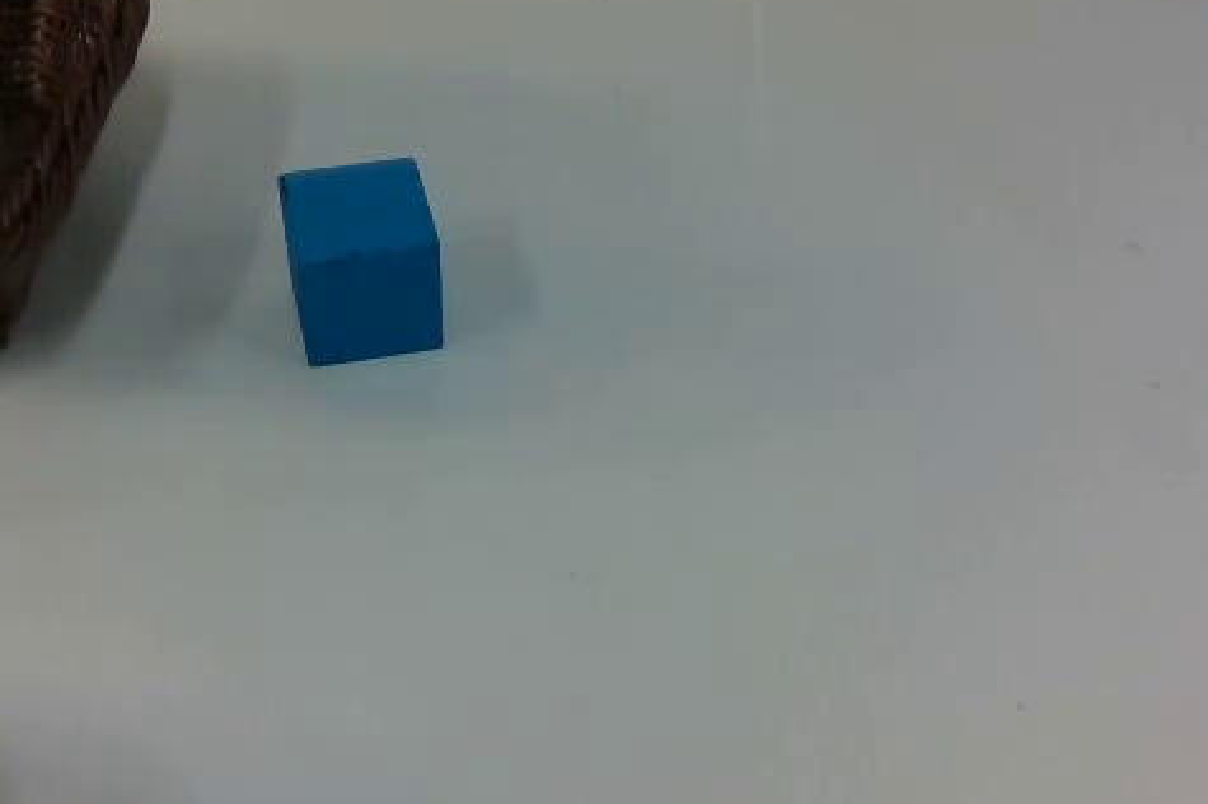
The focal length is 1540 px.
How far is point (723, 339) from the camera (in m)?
0.56
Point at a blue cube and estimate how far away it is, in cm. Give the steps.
Location: (364, 260)
Edges: (350, 165), (380, 359)
Size in the image = √((380 - 350)² + (359 - 165)²) = 196 px
Physical size ≈ 6.7 cm
Depth = focal length × physical size / size in the image = 1540 × 6.7 / 196 = 52.6 cm
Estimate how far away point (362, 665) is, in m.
0.47
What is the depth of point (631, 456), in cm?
51.9
